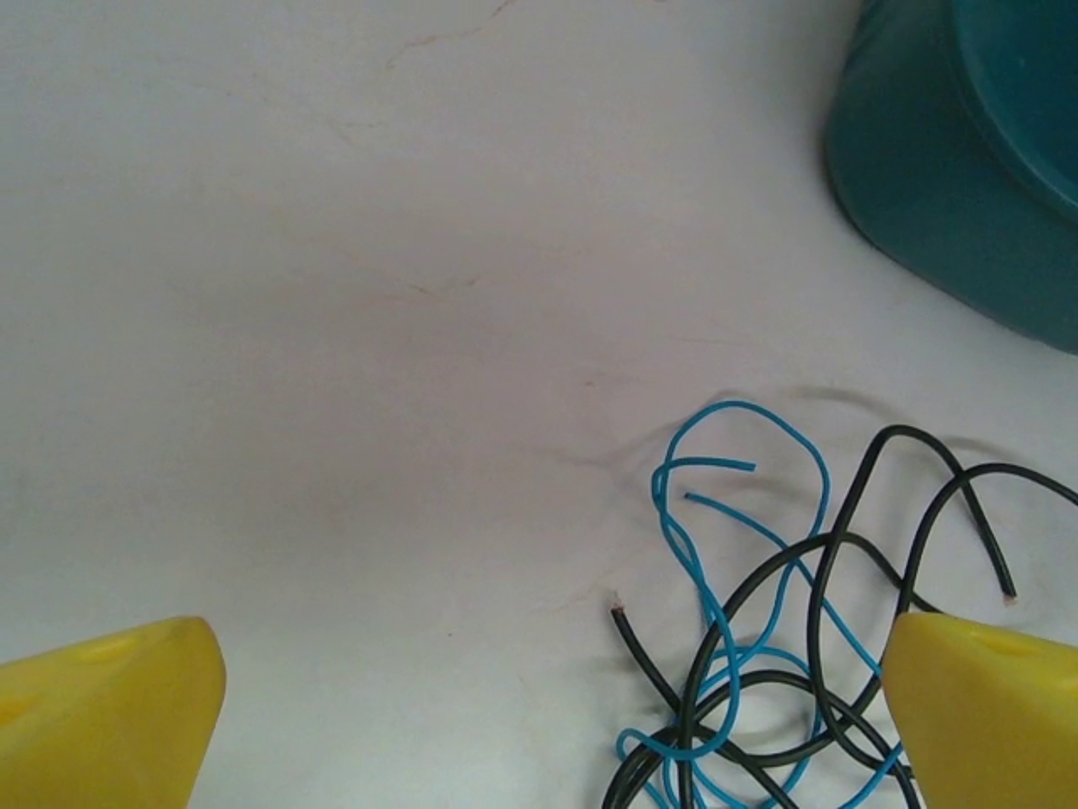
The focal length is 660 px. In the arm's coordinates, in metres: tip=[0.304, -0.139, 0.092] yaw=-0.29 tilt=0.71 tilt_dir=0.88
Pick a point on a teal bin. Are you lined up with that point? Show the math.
Teal bin: at (952, 127)
Where the gripper would land if lowered straight down: (453, 602)
Error right in the image ≈ 0.112 m
Error up in the image ≈ 0.114 m
Image right, in the arm's axes = (cos(yaw), sin(yaw)) = (cos(-0.29), sin(-0.29)) = (0.958, -0.286)
Image up, in the arm's axes = (-sin(yaw), cos(yaw)) = (0.286, 0.958)
Move = error right × image right + error up × image up = 0.112 × (0.958, -0.286) + 0.114 × (0.286, 0.958) = (0.140, 0.077) m
Target = tip + move = (0.304, -0.139) + (0.140, 0.077) = (0.444, -0.062) m
Length of the move = √(0.140² + 0.077²) = 0.160 m
Lined up (within 0.02 m)? 0.160 ≥ 0.02, so no
